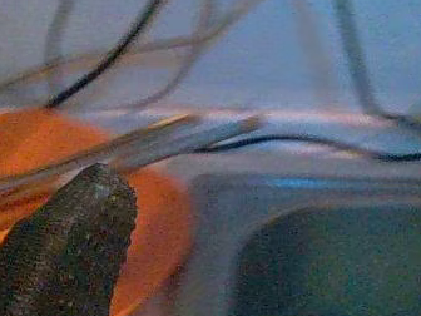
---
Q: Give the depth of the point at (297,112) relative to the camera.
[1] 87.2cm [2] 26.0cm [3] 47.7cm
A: 3
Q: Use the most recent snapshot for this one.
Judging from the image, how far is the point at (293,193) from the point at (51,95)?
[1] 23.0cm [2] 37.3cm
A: 1
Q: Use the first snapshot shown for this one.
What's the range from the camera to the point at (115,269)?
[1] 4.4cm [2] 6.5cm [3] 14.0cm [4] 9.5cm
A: 4
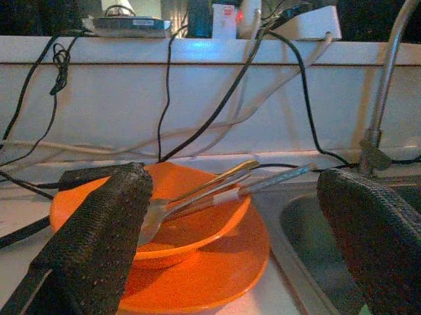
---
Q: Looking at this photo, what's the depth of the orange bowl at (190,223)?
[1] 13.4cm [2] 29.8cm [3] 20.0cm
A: 2
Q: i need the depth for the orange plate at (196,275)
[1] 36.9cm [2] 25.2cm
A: 2
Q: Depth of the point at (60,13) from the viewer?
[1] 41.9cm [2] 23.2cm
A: 1
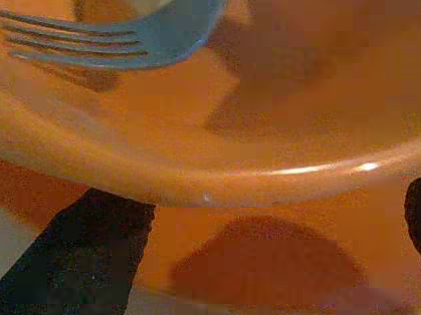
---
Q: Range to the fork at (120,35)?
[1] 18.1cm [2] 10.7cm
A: 2
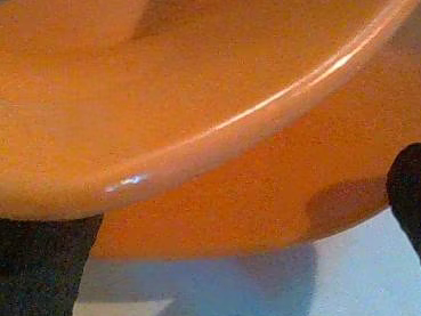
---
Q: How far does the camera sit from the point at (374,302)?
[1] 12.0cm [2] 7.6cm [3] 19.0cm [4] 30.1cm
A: 1
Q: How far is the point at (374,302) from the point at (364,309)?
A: 0.3cm
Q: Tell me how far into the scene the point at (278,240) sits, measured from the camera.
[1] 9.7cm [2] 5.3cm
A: 1
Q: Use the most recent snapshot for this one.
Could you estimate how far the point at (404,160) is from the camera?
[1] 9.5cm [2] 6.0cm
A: 1
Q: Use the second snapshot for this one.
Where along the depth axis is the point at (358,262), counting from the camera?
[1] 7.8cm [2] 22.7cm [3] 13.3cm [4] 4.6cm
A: 1
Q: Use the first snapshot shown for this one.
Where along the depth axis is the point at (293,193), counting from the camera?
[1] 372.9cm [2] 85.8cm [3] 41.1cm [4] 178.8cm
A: 3
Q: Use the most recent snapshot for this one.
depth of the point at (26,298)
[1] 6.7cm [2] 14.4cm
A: 1
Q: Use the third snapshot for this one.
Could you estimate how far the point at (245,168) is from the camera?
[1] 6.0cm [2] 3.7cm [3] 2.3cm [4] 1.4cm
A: 1
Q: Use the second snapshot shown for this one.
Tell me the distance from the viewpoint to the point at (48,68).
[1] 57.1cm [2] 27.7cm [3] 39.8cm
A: 3
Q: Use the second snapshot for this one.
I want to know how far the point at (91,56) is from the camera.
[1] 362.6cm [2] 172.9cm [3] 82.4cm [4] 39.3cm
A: 4
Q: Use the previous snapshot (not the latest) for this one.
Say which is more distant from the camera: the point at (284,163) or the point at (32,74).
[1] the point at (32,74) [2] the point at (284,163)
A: 1
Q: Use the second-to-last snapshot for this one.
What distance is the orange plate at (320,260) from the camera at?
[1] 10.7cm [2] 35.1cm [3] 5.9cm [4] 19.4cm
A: 1
